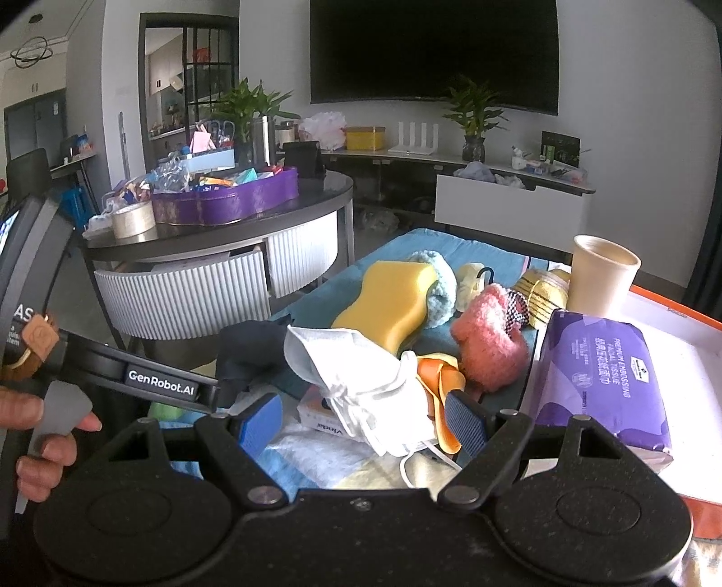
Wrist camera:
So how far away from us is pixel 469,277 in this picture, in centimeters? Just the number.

35.2

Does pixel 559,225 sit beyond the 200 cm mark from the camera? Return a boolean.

False

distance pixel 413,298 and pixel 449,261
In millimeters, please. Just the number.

242

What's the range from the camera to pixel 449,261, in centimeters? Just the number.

49.4

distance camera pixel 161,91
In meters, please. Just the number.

3.038

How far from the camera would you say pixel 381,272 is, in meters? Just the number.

0.318

